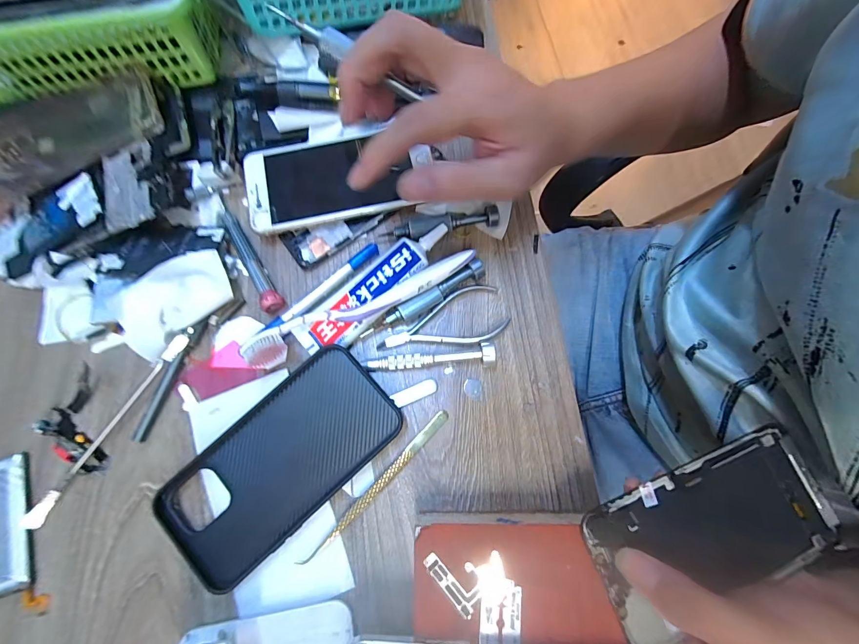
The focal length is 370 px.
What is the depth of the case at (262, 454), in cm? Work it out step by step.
Edges: (181, 555), (374, 379)
True size across the view ~ 18.2 cm
Size in the image = sqrt((374 - 181)**2 + (555 - 379)**2) = 261 px
Distance = focal length * true size / size in the image = 370 * 18.2 / 261 = 25.8 cm
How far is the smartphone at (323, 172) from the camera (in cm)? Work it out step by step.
Edges: (244, 186), (419, 152)
True size across the view ~ 14.7 cm
Size in the image = sqrt((419 - 244)**2 + (186 - 152)**2) = 178 px
Distance = focal length * true size / size in the image = 370 * 14.7 / 178 = 30.6 cm
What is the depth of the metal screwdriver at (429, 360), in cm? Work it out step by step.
Edges: (361, 363), (495, 352)
True size across the view ~ 9.9 cm
Size in the image = sqrt((495 - 361)**2 + (363 - 352)**2) = 134 px
Distance = focal length * true size / size in the image = 370 * 9.9 / 134 = 27.3 cm
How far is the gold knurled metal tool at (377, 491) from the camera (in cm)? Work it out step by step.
Edges: (447, 412), (304, 564)
True size across the view ~ 14.4 cm
Size in the image = sqrt((447 - 304)**2 + (564 - 412)**2) = 209 px
Distance = focal length * true size / size in the image = 370 * 14.4 / 209 = 25.5 cm
